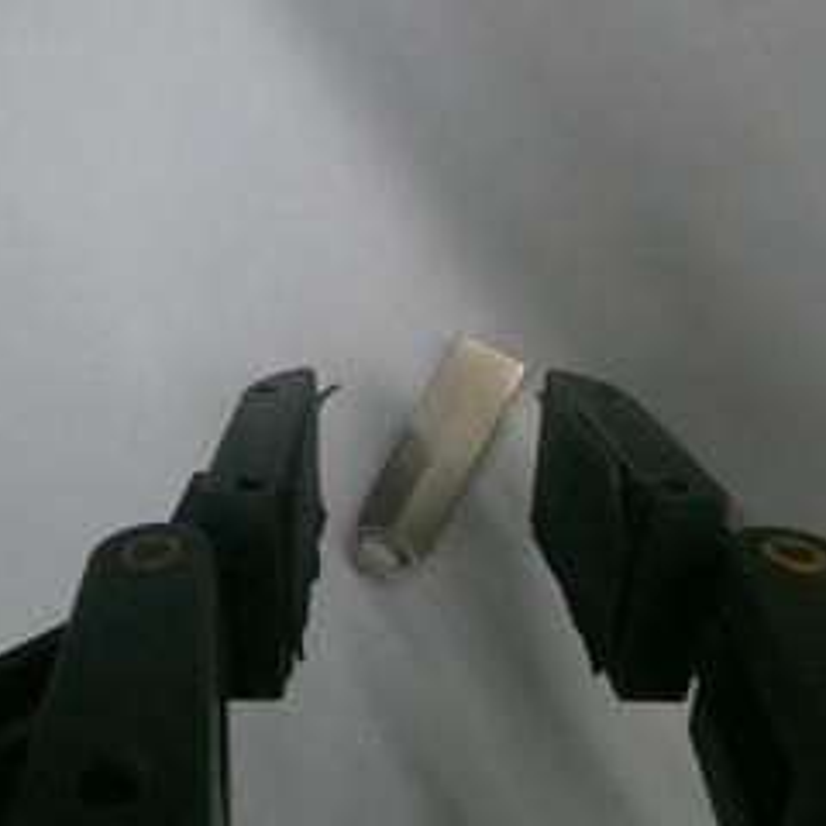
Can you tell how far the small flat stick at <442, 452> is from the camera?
12 centimetres

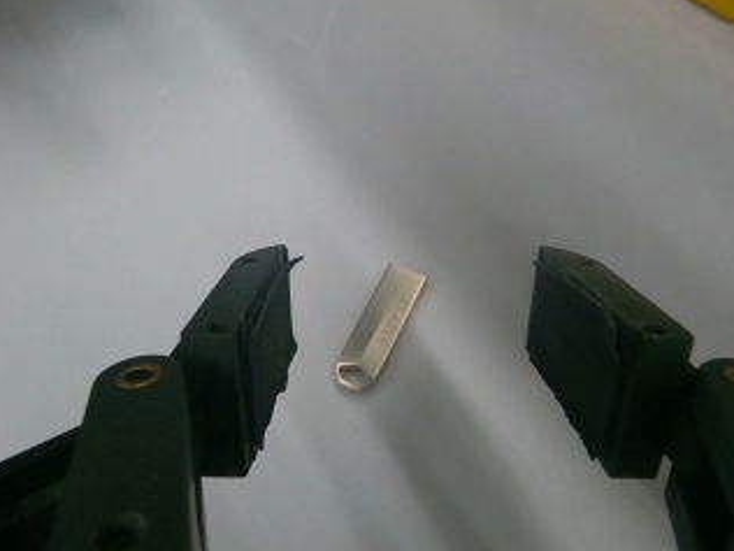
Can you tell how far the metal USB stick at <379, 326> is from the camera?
15 centimetres

